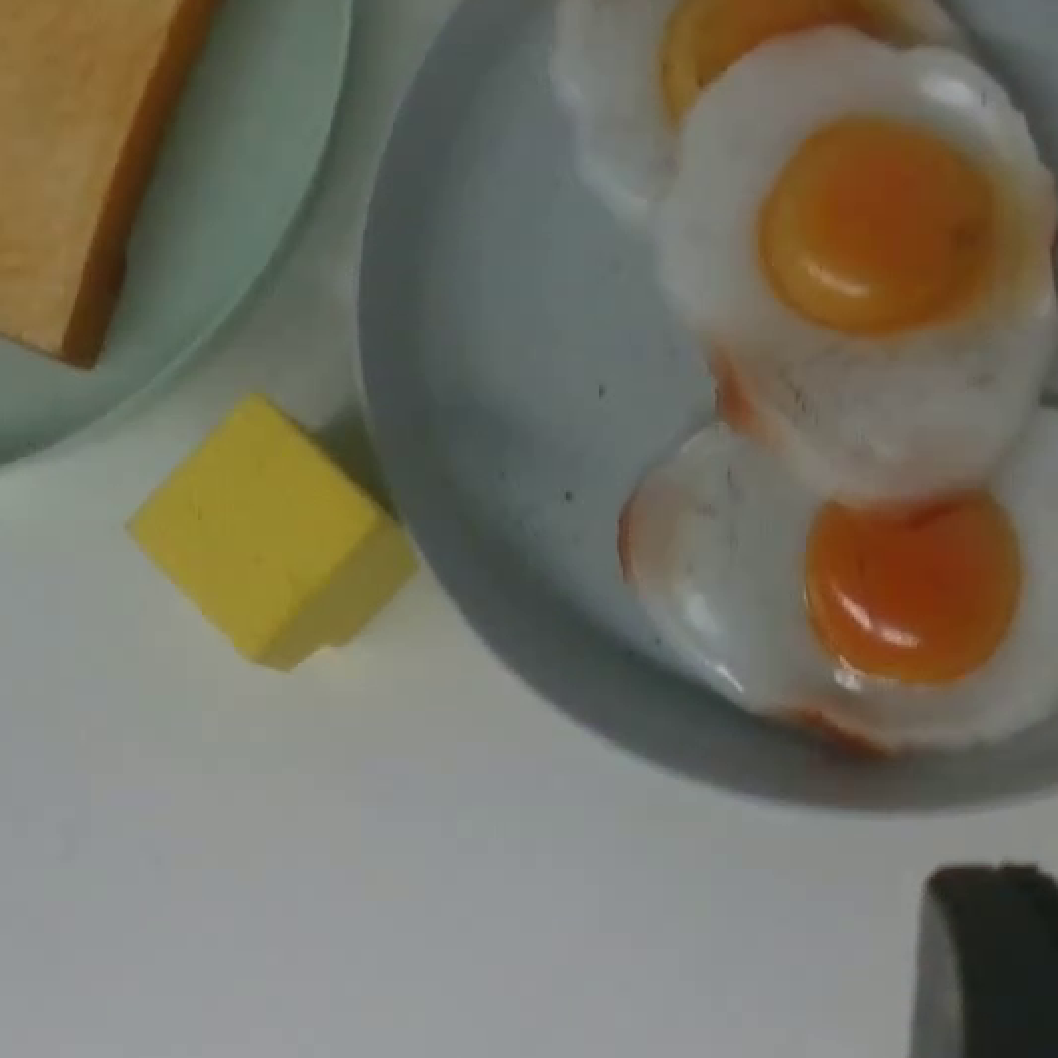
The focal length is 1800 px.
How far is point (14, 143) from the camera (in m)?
0.36
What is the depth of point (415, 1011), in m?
0.33
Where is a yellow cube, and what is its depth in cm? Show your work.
Location: (259, 529)
Endpoints: (189, 458), (360, 629)
Apparent size = sqrt((360 - 189)^2 + (629 - 458)^2) = 242 px
True size ≈ 4.5 cm
Depth = focal length * true size / apparent size = 1800 * 4.5 / 242 = 33.5 cm
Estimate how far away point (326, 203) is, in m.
0.36
